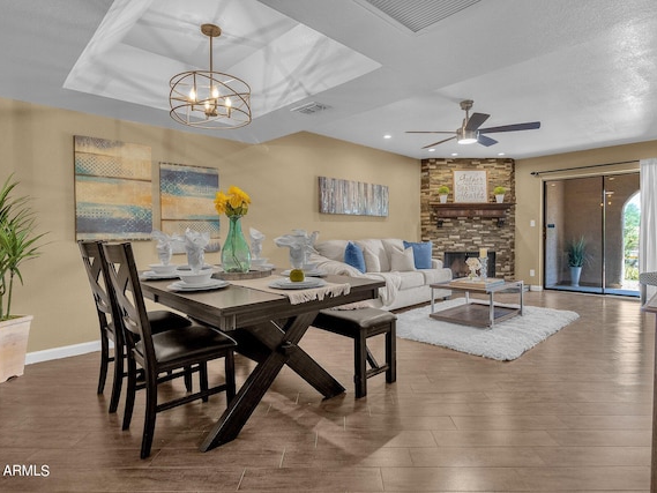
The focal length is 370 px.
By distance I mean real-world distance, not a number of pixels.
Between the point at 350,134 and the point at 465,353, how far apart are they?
350 cm

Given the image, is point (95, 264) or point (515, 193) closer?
point (95, 264)

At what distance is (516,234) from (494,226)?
0.46m

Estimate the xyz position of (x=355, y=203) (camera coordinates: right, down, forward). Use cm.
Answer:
(43, -68, 584)

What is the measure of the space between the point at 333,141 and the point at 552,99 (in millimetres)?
2884

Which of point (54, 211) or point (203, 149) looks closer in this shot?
point (54, 211)

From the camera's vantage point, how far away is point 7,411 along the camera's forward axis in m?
2.29

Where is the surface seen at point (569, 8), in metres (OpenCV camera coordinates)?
(1.26, -1.24, 1.90)

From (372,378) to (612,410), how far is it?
147 centimetres

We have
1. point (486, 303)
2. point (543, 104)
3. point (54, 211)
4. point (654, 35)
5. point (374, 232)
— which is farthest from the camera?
point (374, 232)

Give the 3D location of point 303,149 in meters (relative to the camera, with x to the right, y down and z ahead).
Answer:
(-0.35, -1.37, 5.19)

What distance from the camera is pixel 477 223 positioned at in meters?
7.02

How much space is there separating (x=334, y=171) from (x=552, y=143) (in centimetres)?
353

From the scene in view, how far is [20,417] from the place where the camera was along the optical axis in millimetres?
2207

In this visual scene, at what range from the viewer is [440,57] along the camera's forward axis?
96.4 inches

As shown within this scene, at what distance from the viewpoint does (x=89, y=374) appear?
2.89 meters

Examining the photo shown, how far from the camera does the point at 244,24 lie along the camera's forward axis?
2.84 meters

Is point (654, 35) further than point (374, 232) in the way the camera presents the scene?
No

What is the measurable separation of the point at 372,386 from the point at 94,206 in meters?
2.98

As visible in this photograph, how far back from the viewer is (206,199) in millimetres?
4241

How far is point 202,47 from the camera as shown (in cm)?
317

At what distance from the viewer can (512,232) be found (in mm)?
7028

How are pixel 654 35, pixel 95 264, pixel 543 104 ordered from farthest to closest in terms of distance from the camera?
pixel 543 104 > pixel 654 35 > pixel 95 264
